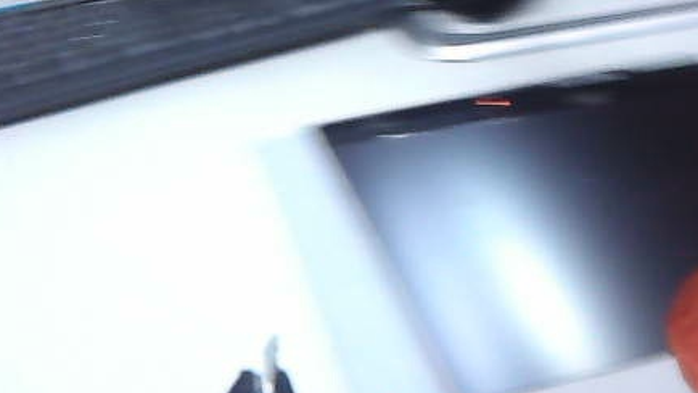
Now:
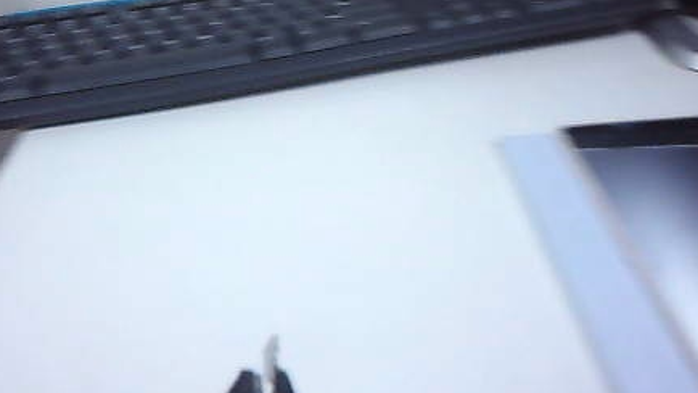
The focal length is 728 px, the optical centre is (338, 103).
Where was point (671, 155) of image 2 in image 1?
[416, 141]
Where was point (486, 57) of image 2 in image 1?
[250, 65]
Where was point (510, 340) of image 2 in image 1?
[255, 344]
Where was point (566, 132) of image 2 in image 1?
[320, 130]
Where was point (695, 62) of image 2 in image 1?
[436, 52]
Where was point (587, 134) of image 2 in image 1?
[339, 130]
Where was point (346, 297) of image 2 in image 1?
[88, 330]
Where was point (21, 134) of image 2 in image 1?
out of view
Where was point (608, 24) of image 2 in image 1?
[363, 23]
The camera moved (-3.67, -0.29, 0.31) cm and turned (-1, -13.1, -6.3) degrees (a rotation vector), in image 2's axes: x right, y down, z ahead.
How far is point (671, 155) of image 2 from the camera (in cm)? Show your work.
Same point in image 1: (416, 141)
Lens distortion: small
Corrected for the turn = (416, 141) rotated by (1, 13.1, 6.3) degrees = (587, 148)
Shift in x = 587 - 671 = -84 px
Pixels from centre = 587 - 338 = 249 px
Depth = (focal length · move right - pixels from centre · move ahead) / shift = (728 · (-3.67) - 249 · 0.31) / (-84) = (-2671.76 - 77.19) / (-84) = -2748.95 / (-84) = 32.7 cm
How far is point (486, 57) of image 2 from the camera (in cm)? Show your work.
Same point in image 1: (250, 65)
Lens distortion: small
Corrected for the turn = (250, 65) rotated by (1, 13.1, 6.3) degrees = (422, 52)
Shift in x = 422 - 486 = -64 px
Pixels from centre = 422 - 338 = 84 px
Depth = (focal length · move right - pixels from centre · move ahead) / shift = (728 · (-3.67) - 84 · 0.31) / (-64) = (-2671.76 - 26.04) / (-64) = -2697.8 / (-64) = 42.2 cm
